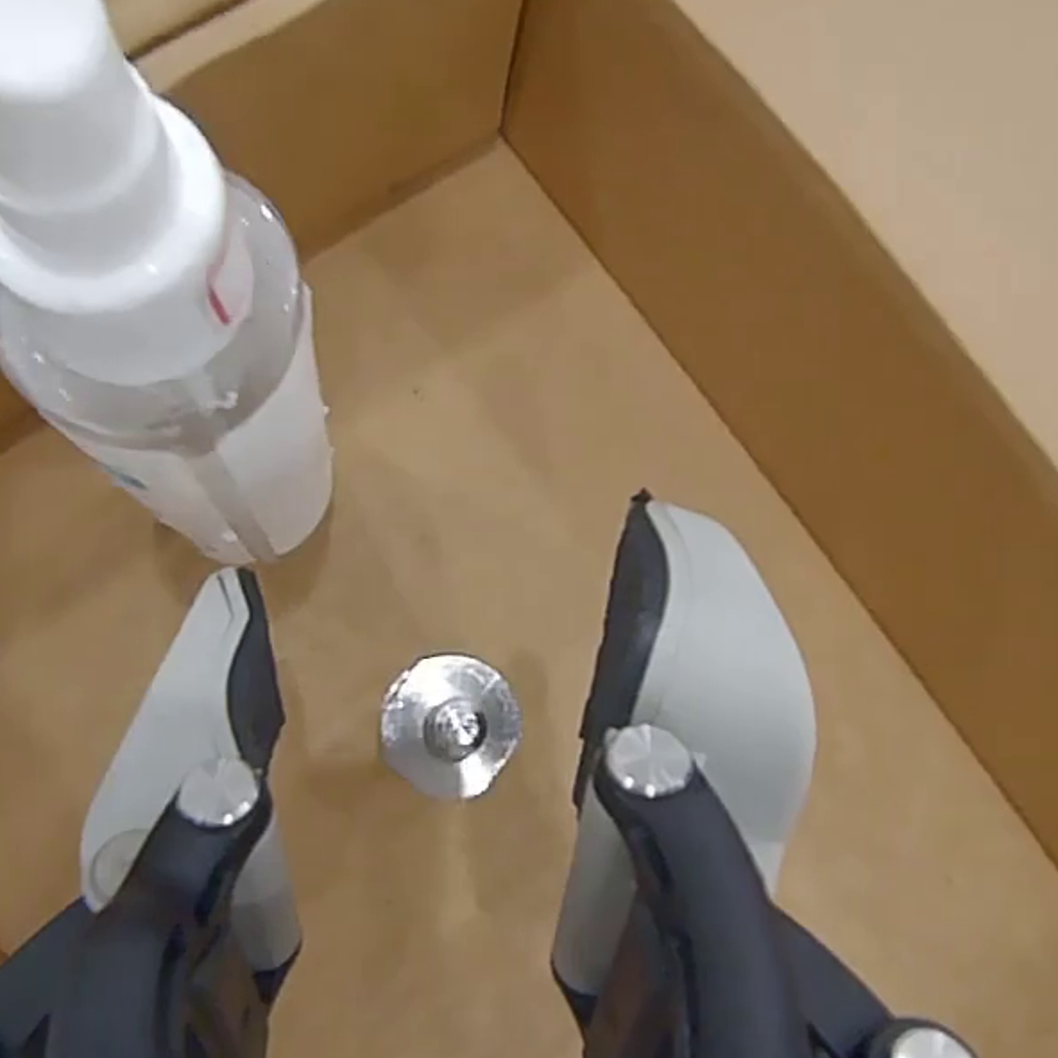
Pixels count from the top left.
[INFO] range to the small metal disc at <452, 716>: 0.197 m.
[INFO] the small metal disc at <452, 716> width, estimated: 0.032 m.
